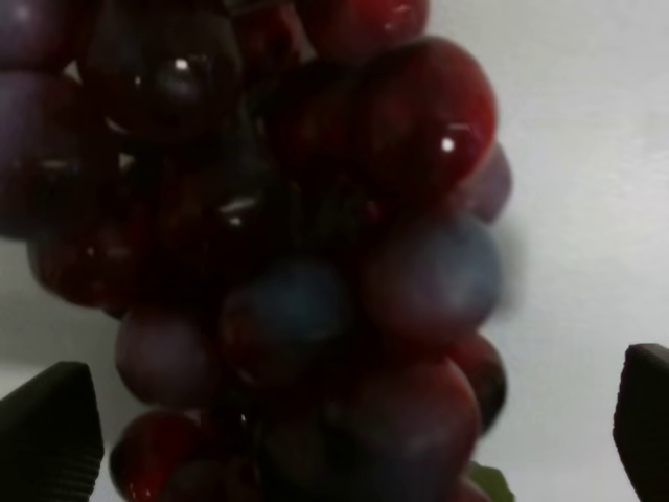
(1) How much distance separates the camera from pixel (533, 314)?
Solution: 14.0 cm
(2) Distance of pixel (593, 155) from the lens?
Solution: 12.6 cm
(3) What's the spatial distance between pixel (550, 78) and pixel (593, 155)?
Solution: 1.8 cm
